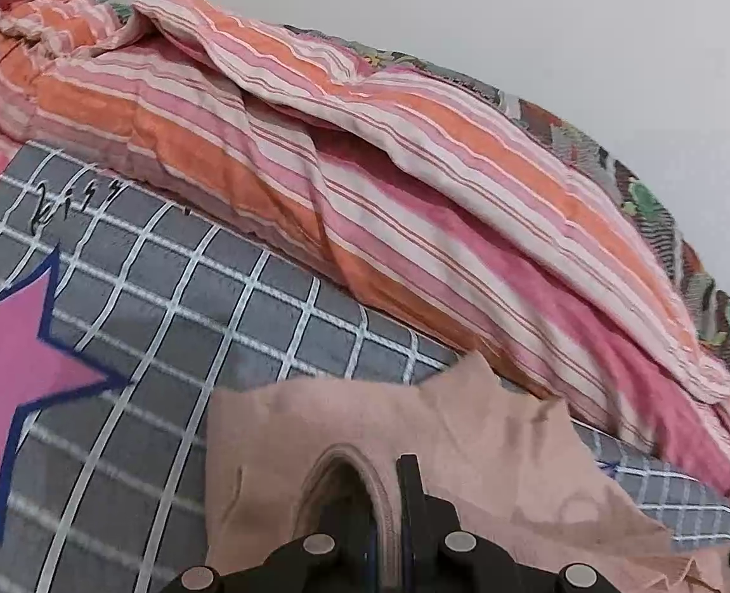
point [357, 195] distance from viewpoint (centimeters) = 28.7
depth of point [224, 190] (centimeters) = 28.5
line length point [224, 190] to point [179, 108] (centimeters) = 8.8
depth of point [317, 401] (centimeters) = 22.4
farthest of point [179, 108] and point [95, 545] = point [179, 108]
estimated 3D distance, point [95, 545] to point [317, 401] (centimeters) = 14.9
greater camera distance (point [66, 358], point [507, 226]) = point [507, 226]
